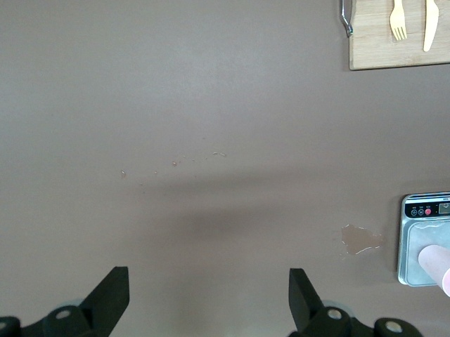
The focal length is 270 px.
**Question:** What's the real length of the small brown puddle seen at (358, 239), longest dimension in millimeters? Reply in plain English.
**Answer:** Tip to tip, the small brown puddle seen at (358, 239) measures about 86 millimetres.

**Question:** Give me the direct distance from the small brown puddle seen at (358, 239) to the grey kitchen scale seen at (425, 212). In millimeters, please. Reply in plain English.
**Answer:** The 3D distance between the small brown puddle seen at (358, 239) and the grey kitchen scale seen at (425, 212) comes to 140 millimetres.

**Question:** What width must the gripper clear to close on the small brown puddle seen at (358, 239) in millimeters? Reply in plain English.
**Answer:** Measured across, the small brown puddle seen at (358, 239) comes to 57 millimetres.

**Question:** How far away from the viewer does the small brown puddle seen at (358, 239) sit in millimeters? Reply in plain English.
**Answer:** From where the picture was taken, the small brown puddle seen at (358, 239) is about 585 millimetres away.

